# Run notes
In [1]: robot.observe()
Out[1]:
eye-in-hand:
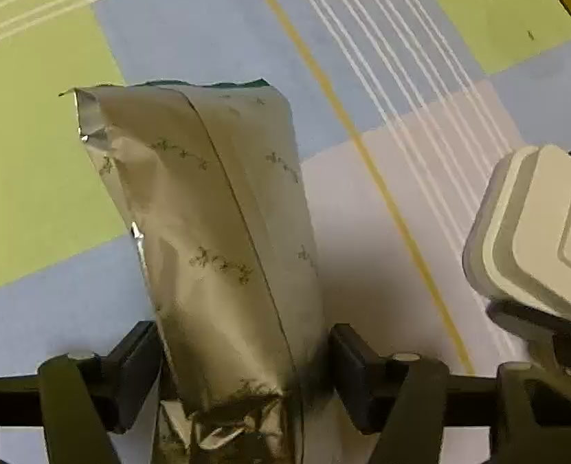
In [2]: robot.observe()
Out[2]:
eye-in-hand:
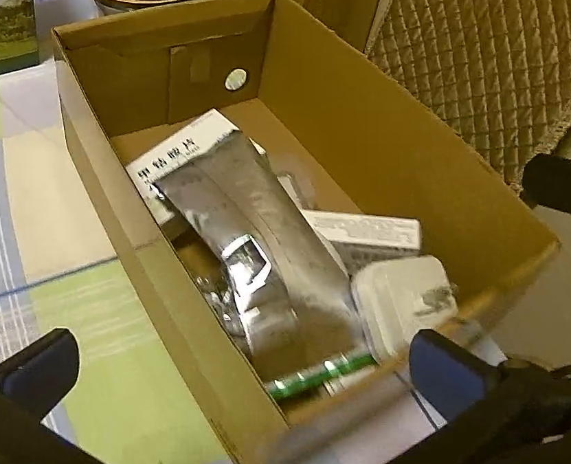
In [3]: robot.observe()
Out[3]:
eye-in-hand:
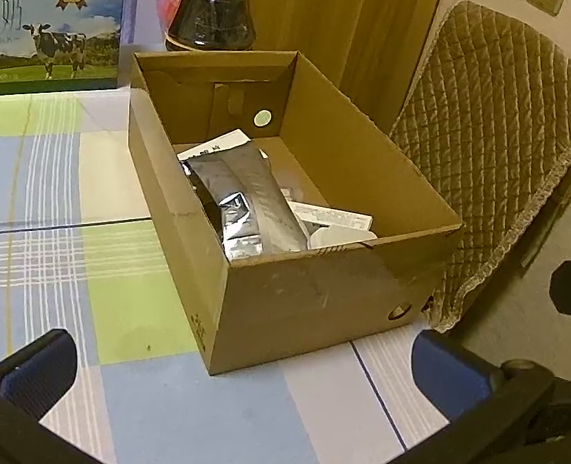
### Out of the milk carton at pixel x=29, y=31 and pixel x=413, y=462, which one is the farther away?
the milk carton at pixel x=29, y=31

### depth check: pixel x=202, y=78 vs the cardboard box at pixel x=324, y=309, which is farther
pixel x=202, y=78

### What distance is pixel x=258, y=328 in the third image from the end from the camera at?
0.115 m

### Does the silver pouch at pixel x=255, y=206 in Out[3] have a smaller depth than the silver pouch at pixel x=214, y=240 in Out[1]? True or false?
false

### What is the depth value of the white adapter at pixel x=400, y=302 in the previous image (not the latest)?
0.286 m

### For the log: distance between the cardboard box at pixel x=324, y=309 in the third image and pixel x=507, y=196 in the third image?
0.580 m

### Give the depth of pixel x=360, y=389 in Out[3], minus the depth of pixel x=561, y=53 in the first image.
0.190 m

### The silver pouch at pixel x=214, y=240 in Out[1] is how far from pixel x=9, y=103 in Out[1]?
0.112 m

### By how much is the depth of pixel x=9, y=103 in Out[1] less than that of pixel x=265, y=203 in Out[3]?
0.274 m

